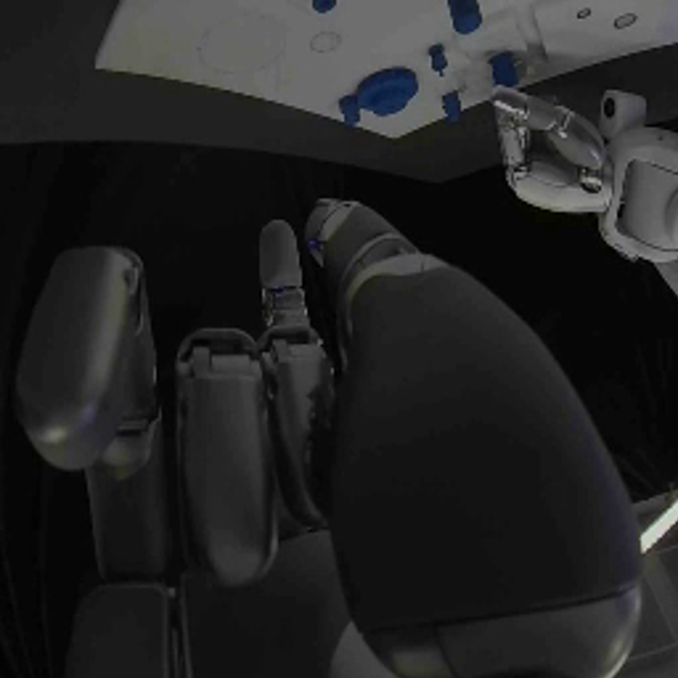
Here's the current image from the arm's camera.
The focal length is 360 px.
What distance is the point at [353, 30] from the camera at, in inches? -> 8.7 inches
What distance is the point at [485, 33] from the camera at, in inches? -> 8.9 inches
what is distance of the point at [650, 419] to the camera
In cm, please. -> 88.1 centimeters
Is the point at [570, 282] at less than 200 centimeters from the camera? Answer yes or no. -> yes
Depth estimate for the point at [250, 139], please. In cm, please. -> 38.2 centimeters
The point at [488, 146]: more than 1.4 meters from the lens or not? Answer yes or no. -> no
